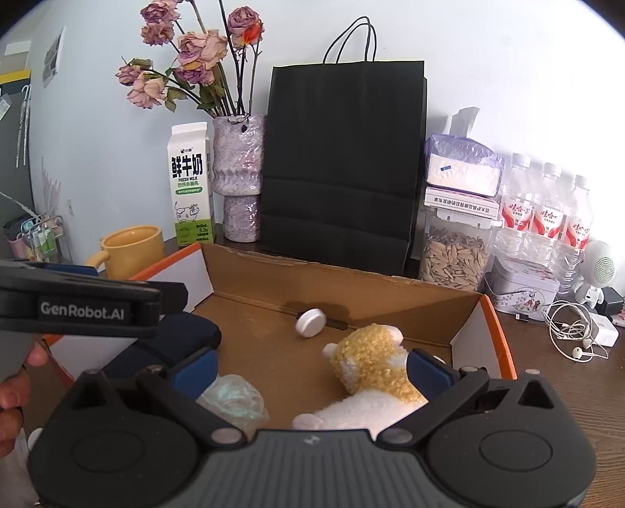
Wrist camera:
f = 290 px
Operator: To crop the round white plastic cap at pixel (311,321) out of the photo while keeping the translucent plastic bottle at pixel (517,193), which edge should you trim from: top or bottom?
Robot: bottom
Operator: If the photo were flipped upside down, which of the translucent plastic bottle at pixel (517,193) or the plush toy would end up nearer the bottom edge?
Robot: the translucent plastic bottle
Operator: Hooking the translucent plastic bottle at pixel (517,193) and towing it rightward across the picture would take it which way, toward the centre or away from the centre?
Robot: away from the centre
Operator: If I want a cropped picture showing the translucent plastic bottle at pixel (517,193) without the plush toy, should I cut from the right or left side?
Robot: left
